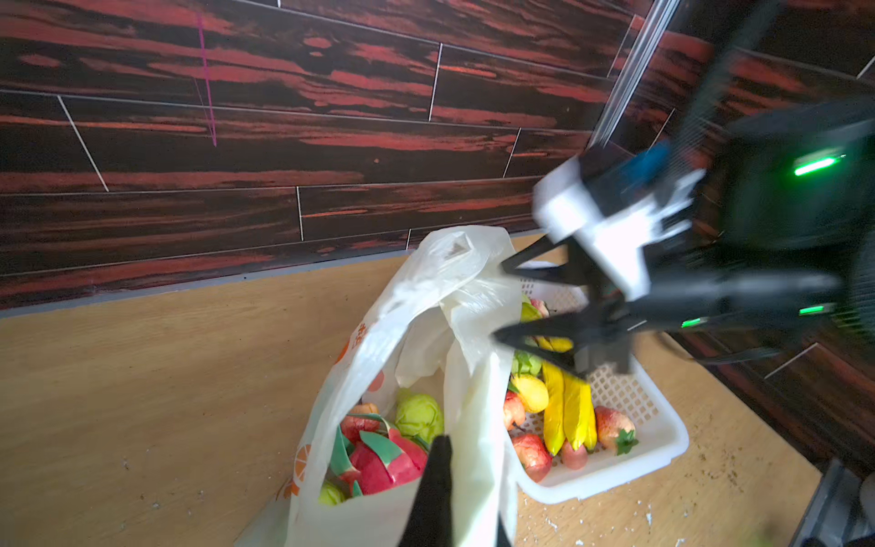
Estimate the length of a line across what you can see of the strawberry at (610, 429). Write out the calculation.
Real size ≈ 5.0 cm
Edge pixels: (597, 433), (633, 424)
Size in pixels = √((633 - 597)² + (433 - 424)²) = 37 px
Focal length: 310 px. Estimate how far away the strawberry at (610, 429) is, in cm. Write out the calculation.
Depth = focal length × real size / size in pixels = 310 × 5.0 / 37 = 41.9 cm
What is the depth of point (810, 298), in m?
0.18
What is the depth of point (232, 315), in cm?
49.2
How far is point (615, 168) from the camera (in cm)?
16.2
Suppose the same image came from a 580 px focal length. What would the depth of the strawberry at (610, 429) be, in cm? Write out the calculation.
Depth = focal length × real size / size in pixels = 580 × 5.0 / 37 = 78.4 cm
